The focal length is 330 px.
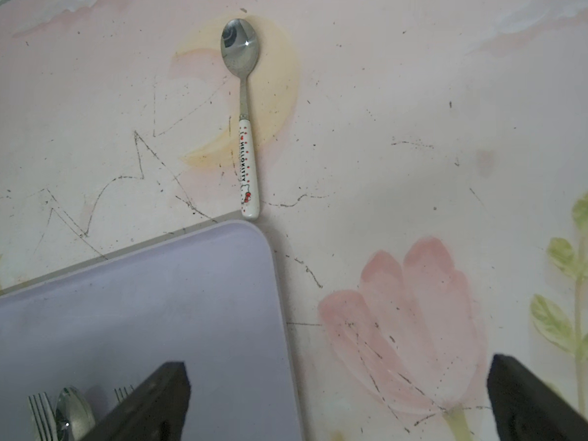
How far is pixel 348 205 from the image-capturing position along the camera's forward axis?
0.813 feet

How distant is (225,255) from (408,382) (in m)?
0.158

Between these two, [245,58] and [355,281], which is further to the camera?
[245,58]

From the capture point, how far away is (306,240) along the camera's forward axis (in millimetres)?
255

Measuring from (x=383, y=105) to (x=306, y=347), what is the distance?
0.590 feet

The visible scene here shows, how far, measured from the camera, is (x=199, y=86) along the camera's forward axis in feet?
1.053

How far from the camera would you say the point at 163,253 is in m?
0.295

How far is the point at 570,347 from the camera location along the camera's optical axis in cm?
18.4

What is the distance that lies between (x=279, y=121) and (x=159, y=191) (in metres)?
0.124

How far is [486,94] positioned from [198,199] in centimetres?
24.6

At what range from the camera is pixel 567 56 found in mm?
207

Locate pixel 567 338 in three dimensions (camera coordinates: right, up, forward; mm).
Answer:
(164, -66, 185)

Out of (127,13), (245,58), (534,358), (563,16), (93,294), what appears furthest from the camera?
(127,13)

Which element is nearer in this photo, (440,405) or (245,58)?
(440,405)

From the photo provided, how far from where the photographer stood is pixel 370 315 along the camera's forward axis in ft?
0.752

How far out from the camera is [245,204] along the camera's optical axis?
0.266 meters

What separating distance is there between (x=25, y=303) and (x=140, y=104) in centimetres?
19.8

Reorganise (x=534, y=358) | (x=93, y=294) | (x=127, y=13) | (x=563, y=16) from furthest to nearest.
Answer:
(x=127, y=13), (x=93, y=294), (x=563, y=16), (x=534, y=358)

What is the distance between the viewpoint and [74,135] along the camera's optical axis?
36.7 cm

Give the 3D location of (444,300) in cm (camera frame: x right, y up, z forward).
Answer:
(10.1, -4.9, 21.3)

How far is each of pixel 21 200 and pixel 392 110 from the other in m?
0.380

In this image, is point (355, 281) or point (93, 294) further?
point (93, 294)

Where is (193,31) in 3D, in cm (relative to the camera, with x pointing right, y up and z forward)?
(-10.1, 18.1, 33.7)
